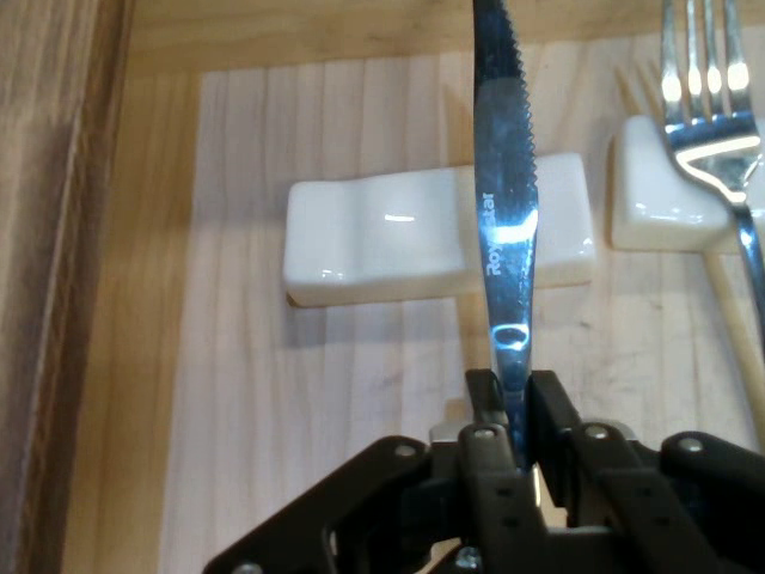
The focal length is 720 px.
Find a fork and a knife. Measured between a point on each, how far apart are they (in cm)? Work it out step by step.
Fork: pixel (711, 84), depth ≈ 23.0 cm
Knife: pixel (505, 179), depth ≈ 18.0 cm
Offset across the image ≈ 8.2 cm
Depth offset = 23.0 - 18.0 = 5.0 cm
Straight-line distance = sqrt(offset across the image^2 + depth offset^2) = sqrt(8.2^2 + 5.0^2) = 9.6 cm
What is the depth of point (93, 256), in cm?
17.0
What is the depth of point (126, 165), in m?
0.295
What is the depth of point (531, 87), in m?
0.276
